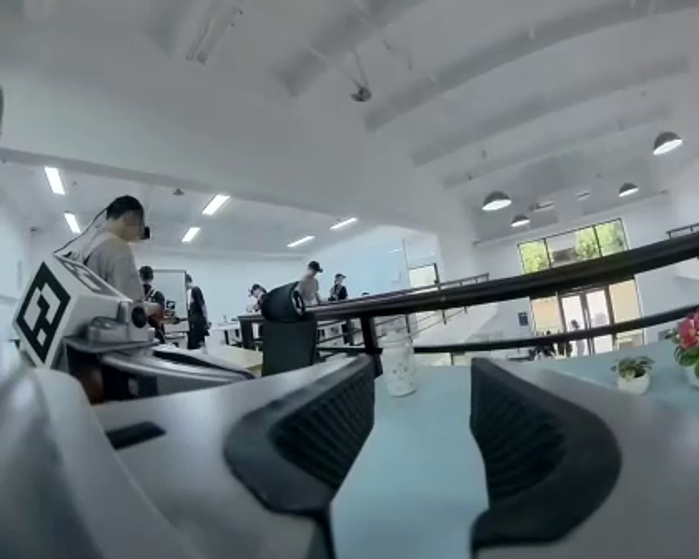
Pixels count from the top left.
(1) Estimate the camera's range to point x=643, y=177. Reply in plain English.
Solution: Looks like 8.8 ft.
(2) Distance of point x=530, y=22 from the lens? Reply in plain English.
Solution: Maybe 4.6 ft.
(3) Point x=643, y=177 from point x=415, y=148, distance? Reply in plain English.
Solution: It comes to 17.0 ft.
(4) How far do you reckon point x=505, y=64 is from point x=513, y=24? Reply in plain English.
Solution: Somewhere around 1.7 ft.
